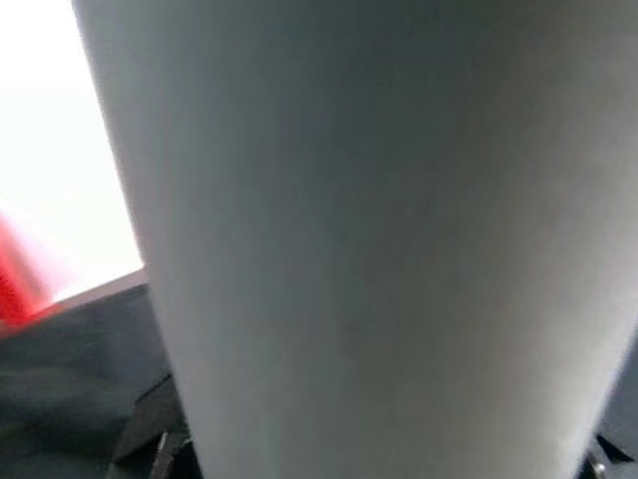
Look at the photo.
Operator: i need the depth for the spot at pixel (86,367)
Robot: about 267 mm
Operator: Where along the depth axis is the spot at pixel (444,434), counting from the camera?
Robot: about 51 mm
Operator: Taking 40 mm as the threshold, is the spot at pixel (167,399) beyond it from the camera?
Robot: yes
